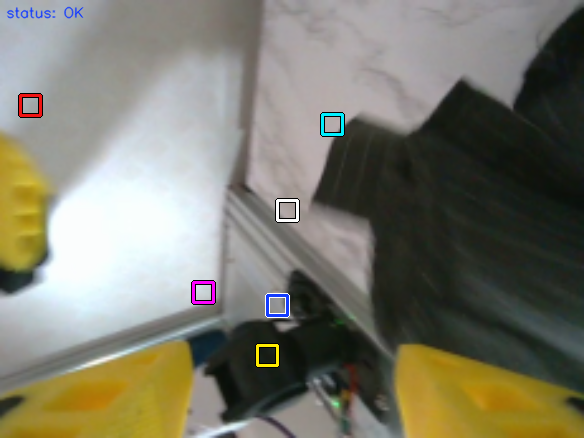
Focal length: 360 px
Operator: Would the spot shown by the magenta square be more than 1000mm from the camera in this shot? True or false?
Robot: False
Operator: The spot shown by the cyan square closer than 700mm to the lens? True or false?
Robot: True
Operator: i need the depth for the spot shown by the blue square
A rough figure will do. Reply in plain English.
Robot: Roughly 542mm.
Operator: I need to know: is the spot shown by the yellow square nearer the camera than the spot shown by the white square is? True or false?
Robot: True
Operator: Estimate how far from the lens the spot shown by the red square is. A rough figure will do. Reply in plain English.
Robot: That's 393mm.
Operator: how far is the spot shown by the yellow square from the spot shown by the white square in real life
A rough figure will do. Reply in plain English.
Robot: The distance is about 191mm.
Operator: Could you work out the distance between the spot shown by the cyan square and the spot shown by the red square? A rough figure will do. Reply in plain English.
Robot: About 333mm apart.
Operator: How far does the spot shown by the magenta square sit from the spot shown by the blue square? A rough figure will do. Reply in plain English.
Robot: It's about 226mm.
